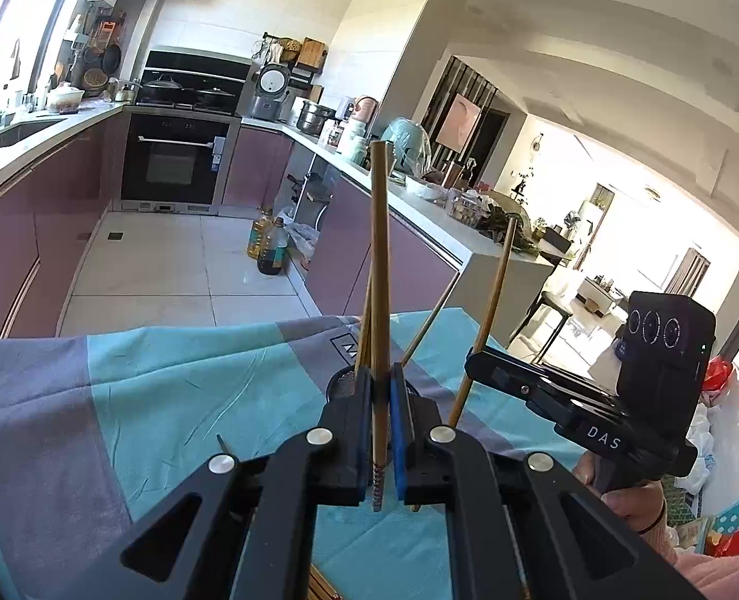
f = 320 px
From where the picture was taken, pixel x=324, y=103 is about 225.0 cm away.
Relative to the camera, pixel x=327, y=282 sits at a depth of 152.8 cm.
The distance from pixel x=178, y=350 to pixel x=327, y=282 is 123.7 cm.
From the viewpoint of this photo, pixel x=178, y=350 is 29.9 cm away.
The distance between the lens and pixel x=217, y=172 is 206.5 cm.
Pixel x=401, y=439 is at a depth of 7.5 cm.
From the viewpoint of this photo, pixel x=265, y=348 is 36.3 cm away.
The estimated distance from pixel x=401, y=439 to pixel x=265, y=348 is 31.9 cm.
